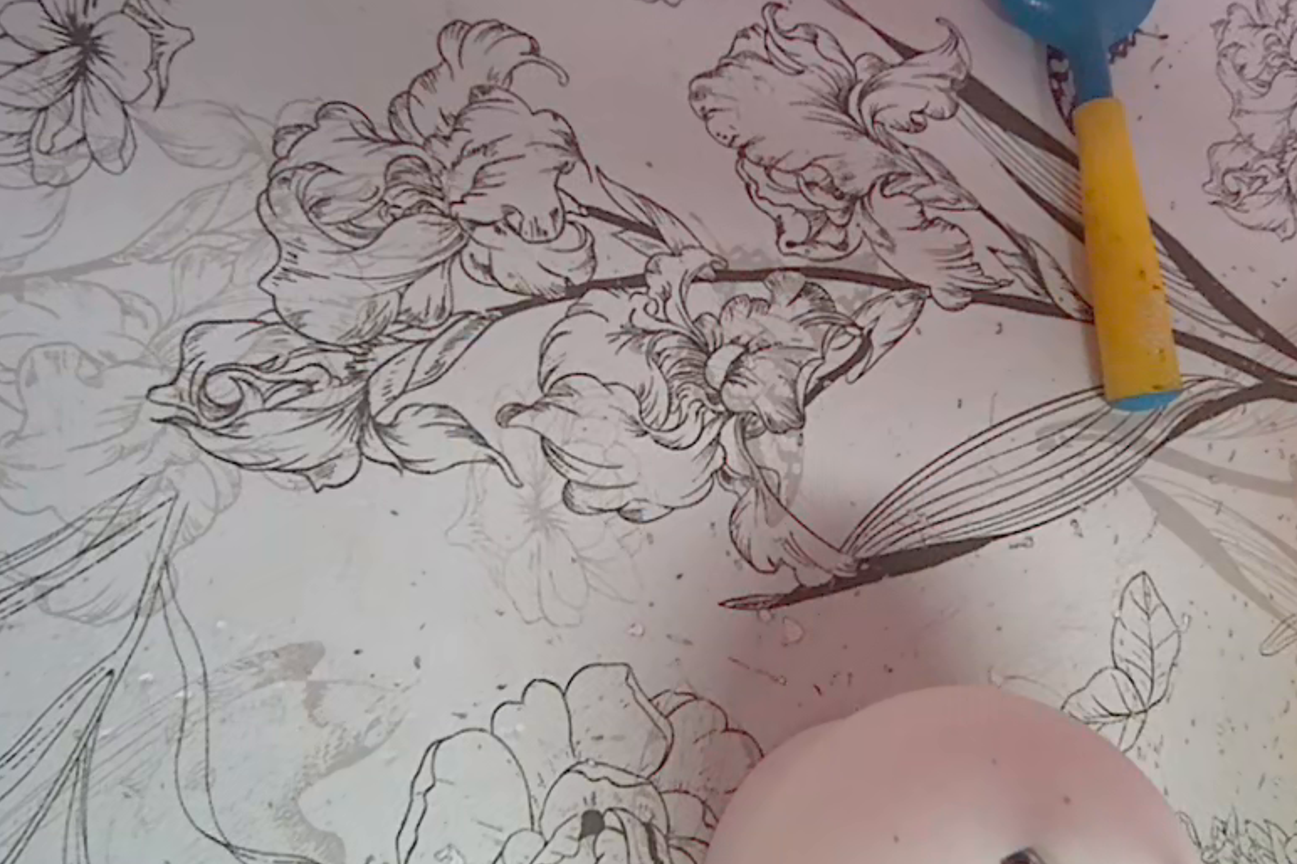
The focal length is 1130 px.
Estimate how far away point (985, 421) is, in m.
0.377
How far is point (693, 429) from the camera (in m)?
0.335
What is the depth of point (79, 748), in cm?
26.0
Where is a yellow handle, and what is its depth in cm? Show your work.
Position in the image: (1126, 273)
Endpoints: (1101, 98), (1145, 405)
Apparent size = sqrt((1145 - 1101)^2 + (405 - 98)^2) = 310 px
Real size ≈ 10.3 cm
Depth = focal length * real size / apparent size = 1130 * 10.3 / 310 = 37.5 cm
